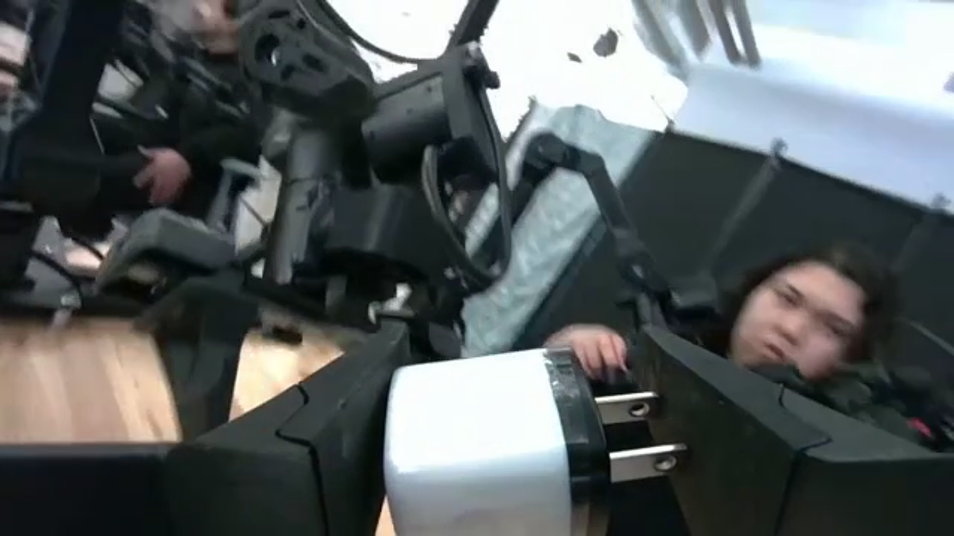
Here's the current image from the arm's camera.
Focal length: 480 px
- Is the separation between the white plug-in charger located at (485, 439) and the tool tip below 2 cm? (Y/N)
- N.
